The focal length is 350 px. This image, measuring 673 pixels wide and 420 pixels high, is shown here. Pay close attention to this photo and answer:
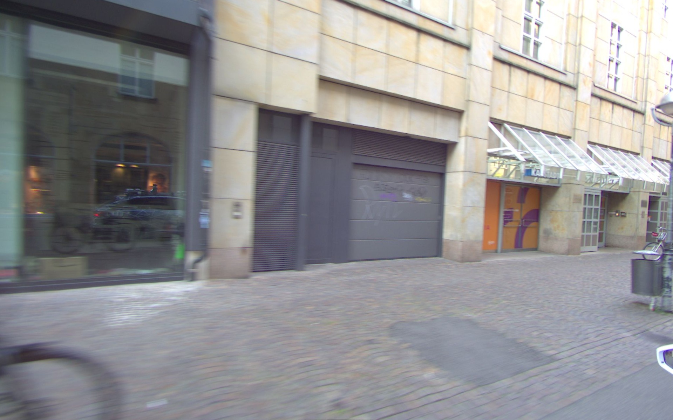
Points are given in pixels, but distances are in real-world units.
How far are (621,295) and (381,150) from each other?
18.2 ft

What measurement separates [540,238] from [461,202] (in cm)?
541

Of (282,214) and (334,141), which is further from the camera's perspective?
(334,141)

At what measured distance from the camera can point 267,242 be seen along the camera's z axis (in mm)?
6847

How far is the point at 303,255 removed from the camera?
7.49 m

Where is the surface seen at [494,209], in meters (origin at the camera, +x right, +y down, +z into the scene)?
(5.16, -0.10, 11.46)

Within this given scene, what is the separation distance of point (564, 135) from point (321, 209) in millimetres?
9291

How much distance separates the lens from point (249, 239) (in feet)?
21.9

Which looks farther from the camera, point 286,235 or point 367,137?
point 367,137

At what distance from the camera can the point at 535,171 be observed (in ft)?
36.5

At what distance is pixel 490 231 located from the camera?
11.4 metres

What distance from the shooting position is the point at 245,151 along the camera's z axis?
6201 mm

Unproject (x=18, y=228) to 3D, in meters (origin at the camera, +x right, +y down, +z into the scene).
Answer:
(-4.42, 0.22, 4.76)

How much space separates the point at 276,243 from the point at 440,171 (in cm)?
523

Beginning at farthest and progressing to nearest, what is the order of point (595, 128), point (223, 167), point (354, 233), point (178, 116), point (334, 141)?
point (595, 128) > point (354, 233) > point (334, 141) > point (223, 167) > point (178, 116)

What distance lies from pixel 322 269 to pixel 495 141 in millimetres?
6479

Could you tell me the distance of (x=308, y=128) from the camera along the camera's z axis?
7508 mm

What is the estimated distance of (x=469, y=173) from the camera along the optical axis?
923 cm

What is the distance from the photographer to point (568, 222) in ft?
38.7

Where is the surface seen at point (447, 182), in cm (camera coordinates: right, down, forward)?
(299, -78, 949)

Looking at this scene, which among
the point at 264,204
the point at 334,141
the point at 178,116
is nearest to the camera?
the point at 178,116

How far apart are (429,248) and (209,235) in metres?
6.11

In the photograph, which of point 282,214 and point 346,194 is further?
point 346,194
